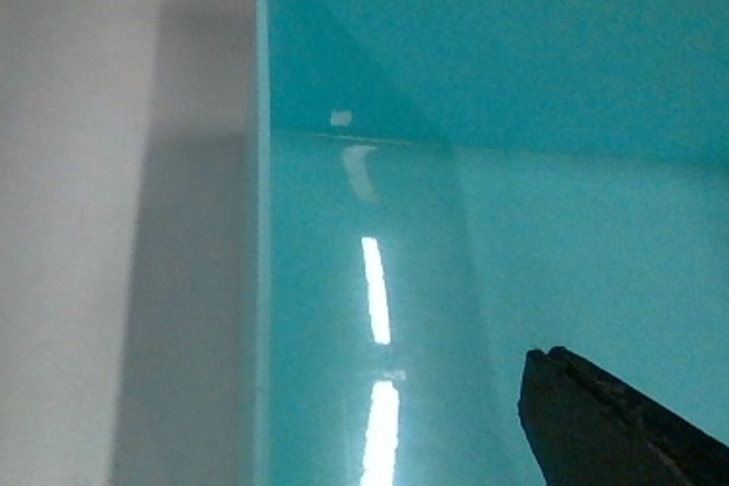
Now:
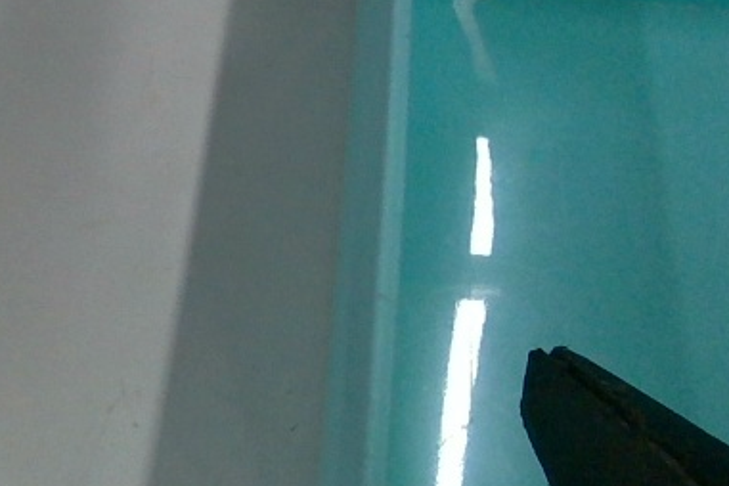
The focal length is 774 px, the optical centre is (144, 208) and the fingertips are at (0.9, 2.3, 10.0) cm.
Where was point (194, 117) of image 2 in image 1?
[120, 252]
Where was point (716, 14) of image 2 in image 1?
[508, 155]
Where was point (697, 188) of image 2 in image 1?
[503, 291]
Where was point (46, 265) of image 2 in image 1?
[5, 378]
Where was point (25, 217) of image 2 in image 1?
out of view
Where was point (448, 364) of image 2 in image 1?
[364, 437]
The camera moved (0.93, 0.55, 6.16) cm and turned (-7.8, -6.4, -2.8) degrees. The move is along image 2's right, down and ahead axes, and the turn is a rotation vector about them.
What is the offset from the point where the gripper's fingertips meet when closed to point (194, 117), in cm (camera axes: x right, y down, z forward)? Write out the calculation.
In image 1: (120, 252)
Lens distortion: small
With the camera's turn undone = (120, 252) rotated by (7.8, 6.4, 2.8) degrees = (207, 147)
Disparity in y = 147 − 117 = 30 px
Pixels from centre = 147 − 208 = -61 px
Depth = (focal length × move down − pixels from centre × move ahead) / disparity = (774 × 0.55 − (-61) × 6.16) / 30 = (425.7 − (-375.76)) / 30 = 801.46 / 30 = 26.7 cm
Right of the camera = (x − centre x) × depth / focal length = (194 − 144) × 26.7 / 774 = 1.7 cm
Down from the camera = (y − centre y) × depth / focal length = (117 − 208) × 26.7 / 774 = -3.1 cm
Offset = (right, down, depth) − fingertips = (1.7, -3.1, 26.7) − (0.9, 2.3, 10.0) = (0.8, -5.4, 16.7) cm
Between the fingers? no
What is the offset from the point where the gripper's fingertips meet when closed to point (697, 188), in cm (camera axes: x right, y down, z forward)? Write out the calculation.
In image 1: (503, 291)
Lens distortion: small
With the camera's turn undone = (503, 291) rotated by (7.8, 6.4, 2.8) degrees = (609, 208)
Disparity in x = 609 − 697 = -88 px
Pixels from centre = 609 − 144 = 465 px
Depth = (focal length × move right − pixels from centre × move ahead) / disparity = (774 × 0.93 − 465 × 6.16) / (-88) = (719.82 − 2864.4) / (-88) = -2144.58 / (-88) = 24.4 cm
Right of the camera ≈ 17.7 cm
Down from the camera ≈ -0.6 cm
Offset = (right, down, depth) − fingertips = (17.7, -0.6, 24.4) − (0.9, 2.3, 10.0) = (16.8, -2.9, 14.4) cm
Between the fingers? no
